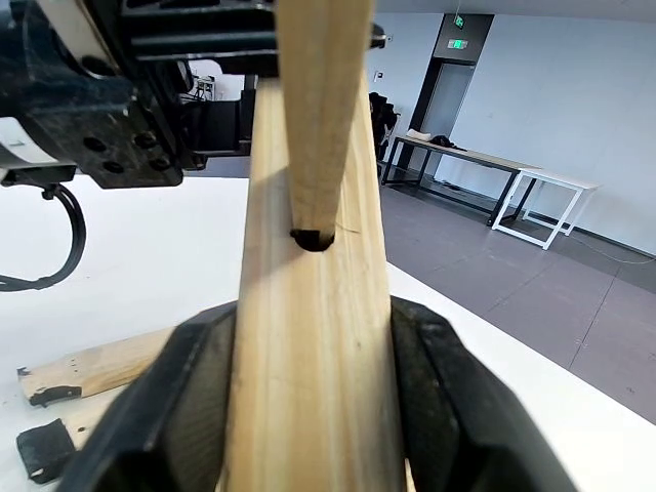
Can the camera see the crossbar right now? Write 1 for yes and 0 for no.
Answer: 1
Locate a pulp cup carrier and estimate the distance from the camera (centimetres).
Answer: The camera can't see the pulp cup carrier from here.
